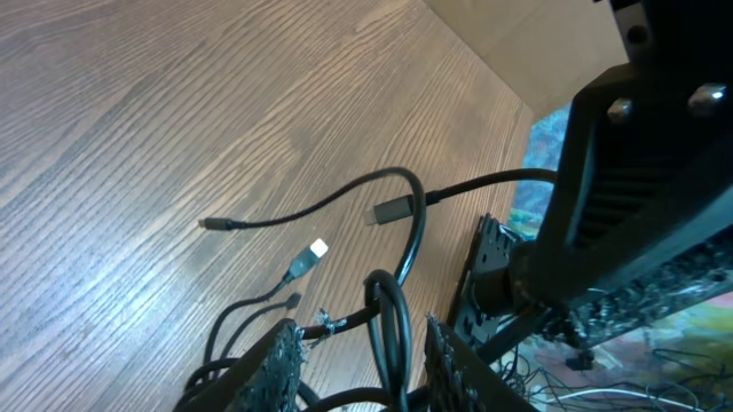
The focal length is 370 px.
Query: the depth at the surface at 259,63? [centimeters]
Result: 52.1
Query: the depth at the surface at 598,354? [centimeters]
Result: 149.4
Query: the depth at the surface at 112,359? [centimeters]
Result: 31.7
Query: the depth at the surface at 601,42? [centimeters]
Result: 73.1
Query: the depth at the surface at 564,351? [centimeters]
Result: 155.1
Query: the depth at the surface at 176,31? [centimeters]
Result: 47.2
